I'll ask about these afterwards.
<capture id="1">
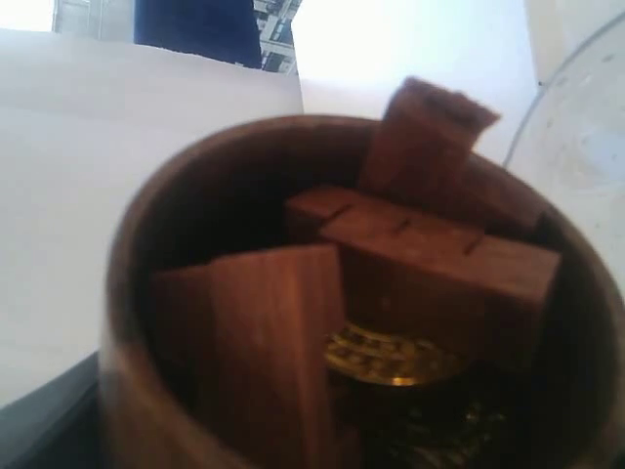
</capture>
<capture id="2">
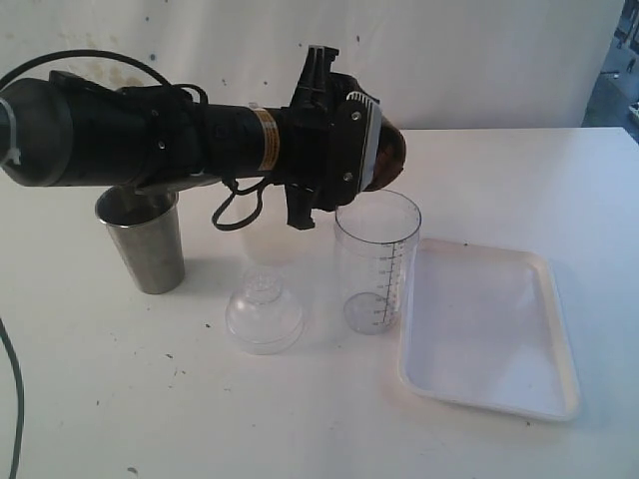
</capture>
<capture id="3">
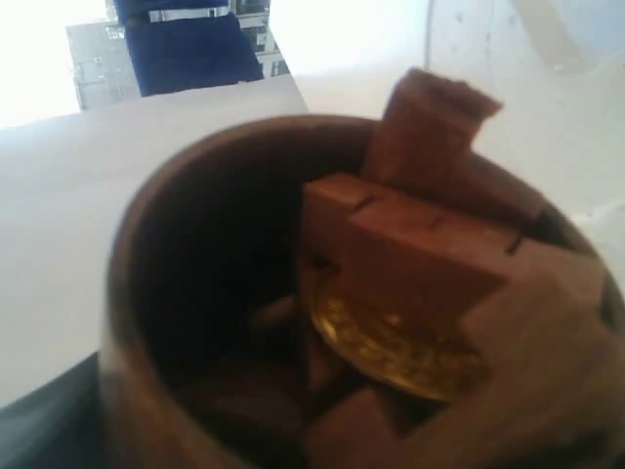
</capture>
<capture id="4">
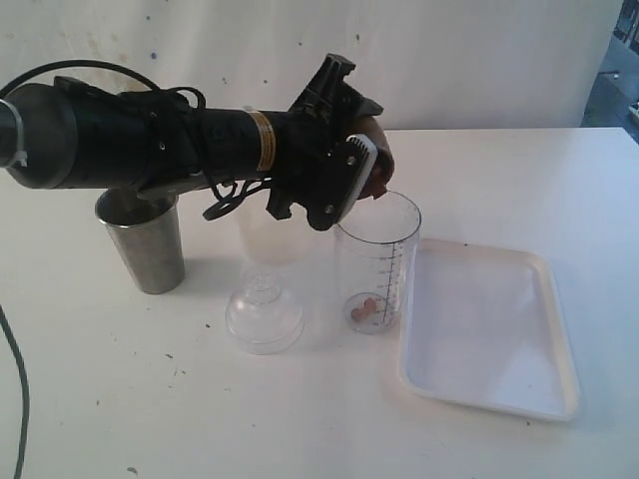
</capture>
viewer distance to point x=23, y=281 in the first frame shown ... 0.42 m
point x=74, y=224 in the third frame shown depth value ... 0.50 m
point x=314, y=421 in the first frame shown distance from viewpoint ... 0.06 m
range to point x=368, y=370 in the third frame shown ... 0.08 m
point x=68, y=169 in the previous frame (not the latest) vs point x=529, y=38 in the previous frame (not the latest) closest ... point x=529, y=38 in the previous frame (not the latest)
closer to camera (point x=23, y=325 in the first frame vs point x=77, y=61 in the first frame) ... point x=23, y=325 in the first frame
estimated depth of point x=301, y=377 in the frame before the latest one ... 0.09 m
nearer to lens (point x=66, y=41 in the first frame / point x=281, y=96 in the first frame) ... point x=66, y=41 in the first frame
